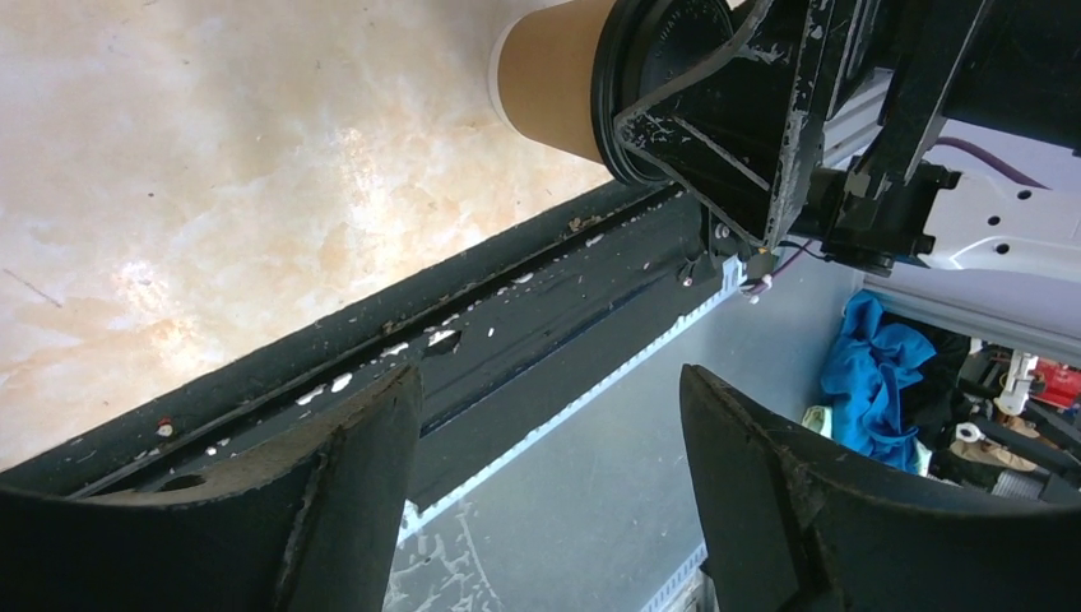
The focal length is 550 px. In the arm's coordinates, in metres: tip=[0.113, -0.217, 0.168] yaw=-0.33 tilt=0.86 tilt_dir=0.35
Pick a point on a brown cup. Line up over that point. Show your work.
Brown cup: at (546, 47)
Where the gripper would land: (322, 255)
Offset right in the image: about 0.094 m
Offset up in the image: about 0.090 m
Image right, in the arm's axes = (cos(yaw), sin(yaw)) = (cos(-0.33), sin(-0.33)) = (0.946, -0.324)
Image up, in the arm's axes = (-sin(yaw), cos(yaw)) = (0.324, 0.946)
Move = offset right * image right + offset up * image up = 0.094 * (0.946, -0.324) + 0.090 * (0.324, 0.946) = (0.118, 0.055) m
Target = tip + move = (0.113, -0.217) + (0.118, 0.055) = (0.231, -0.162) m
Length of the move = sqrt(0.118^2 + 0.055^2) = 0.130 m
Lined up to begin with (within 0.02 m)? 0.130 >= 0.02, so no
